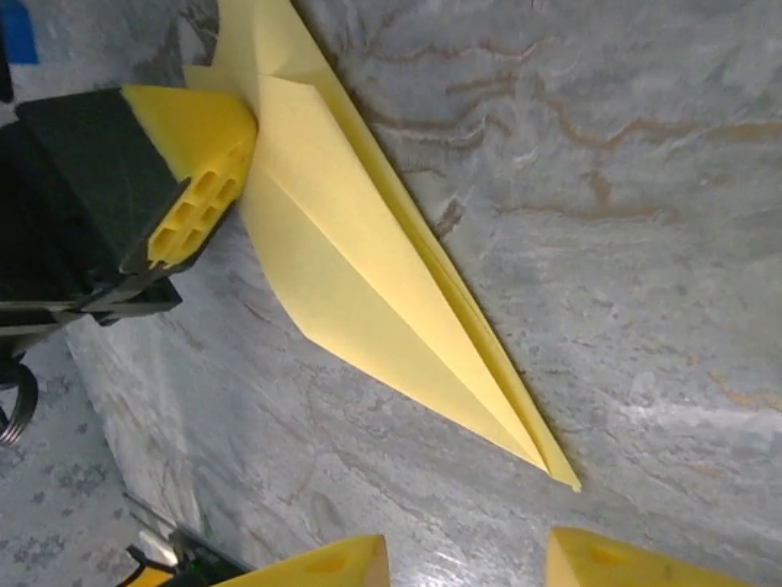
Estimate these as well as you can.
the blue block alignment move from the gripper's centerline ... left: 11 inches, up: 4 inches
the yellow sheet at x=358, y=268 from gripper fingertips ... 5 inches
